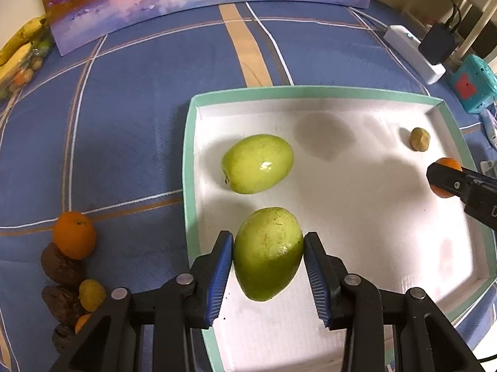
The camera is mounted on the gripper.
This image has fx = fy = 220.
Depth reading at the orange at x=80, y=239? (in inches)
4.6
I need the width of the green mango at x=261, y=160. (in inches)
1.9
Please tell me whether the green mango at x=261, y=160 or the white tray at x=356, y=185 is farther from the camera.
white tray
